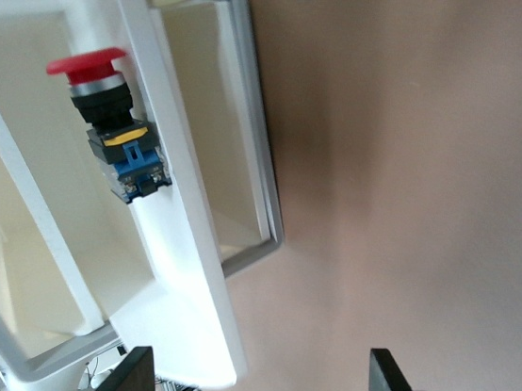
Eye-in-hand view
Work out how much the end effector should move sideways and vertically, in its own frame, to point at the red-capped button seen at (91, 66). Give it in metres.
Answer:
0.089 metres left; 0.144 metres up
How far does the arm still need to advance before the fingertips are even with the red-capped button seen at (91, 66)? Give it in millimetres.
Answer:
approximately 35 millimetres
